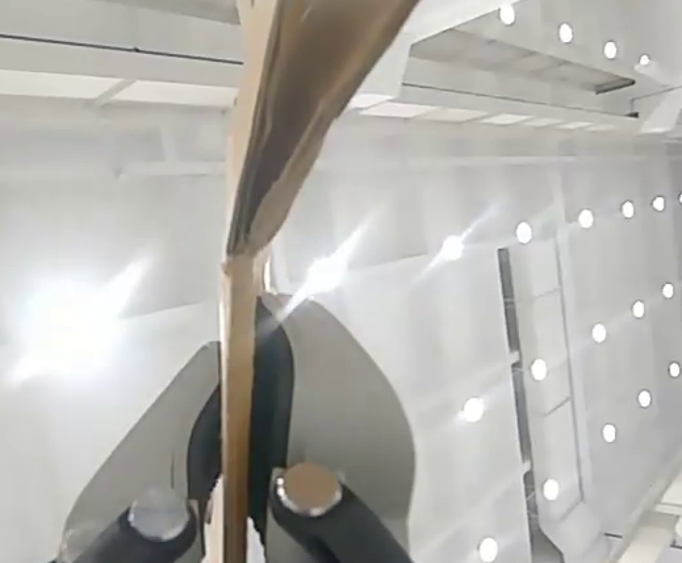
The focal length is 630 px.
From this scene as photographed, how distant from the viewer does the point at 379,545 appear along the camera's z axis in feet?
0.261

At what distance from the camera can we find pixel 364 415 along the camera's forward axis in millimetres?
104

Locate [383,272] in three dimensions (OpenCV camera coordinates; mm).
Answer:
(408, -59, 5572)

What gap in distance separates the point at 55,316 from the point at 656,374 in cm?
685.8

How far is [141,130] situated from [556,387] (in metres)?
4.760

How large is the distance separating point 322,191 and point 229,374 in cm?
528.0

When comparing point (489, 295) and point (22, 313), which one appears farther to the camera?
point (489, 295)

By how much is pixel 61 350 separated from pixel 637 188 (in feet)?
23.083

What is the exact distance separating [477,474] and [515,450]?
571mm

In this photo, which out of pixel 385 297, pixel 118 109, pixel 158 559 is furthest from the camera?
pixel 385 297

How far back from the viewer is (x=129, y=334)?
417.6cm

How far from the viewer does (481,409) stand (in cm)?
602.1

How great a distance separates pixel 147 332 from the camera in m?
4.263

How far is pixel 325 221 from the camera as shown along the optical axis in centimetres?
527.8

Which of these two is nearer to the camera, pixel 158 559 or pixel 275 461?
pixel 158 559

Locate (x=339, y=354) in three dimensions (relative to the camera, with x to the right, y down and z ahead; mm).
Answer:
(1, 13, 111)

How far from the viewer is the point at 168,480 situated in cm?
9.1

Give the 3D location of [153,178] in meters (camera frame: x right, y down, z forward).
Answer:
(-1.291, -0.753, 4.511)

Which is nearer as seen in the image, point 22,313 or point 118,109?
point 22,313

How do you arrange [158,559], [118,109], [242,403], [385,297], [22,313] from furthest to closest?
1. [385,297]
2. [118,109]
3. [22,313]
4. [242,403]
5. [158,559]

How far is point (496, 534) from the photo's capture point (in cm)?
585.8

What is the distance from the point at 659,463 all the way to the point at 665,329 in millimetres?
1576

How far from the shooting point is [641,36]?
794.8 cm
